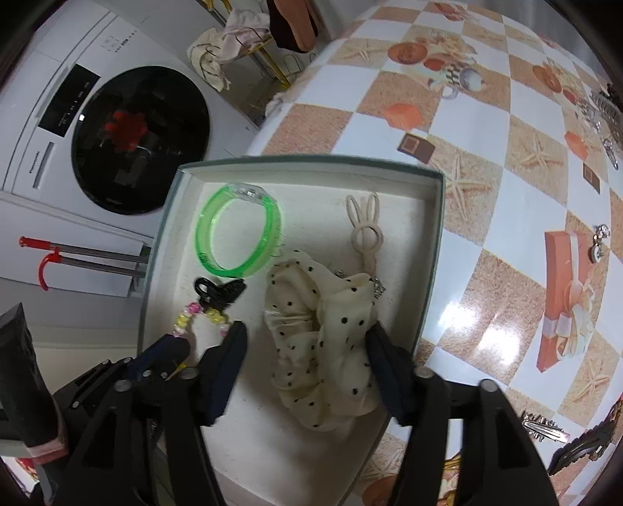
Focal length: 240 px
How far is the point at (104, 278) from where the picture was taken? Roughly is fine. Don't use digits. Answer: Six hundred thirty-one millimetres.
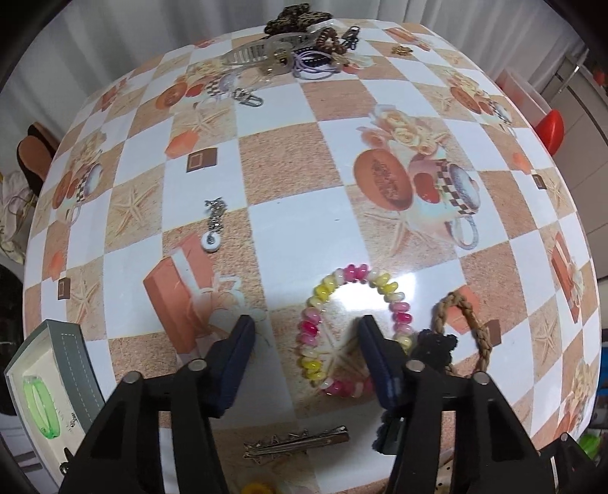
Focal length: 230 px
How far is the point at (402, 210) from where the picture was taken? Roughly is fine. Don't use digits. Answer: One hundred forty-four millimetres.
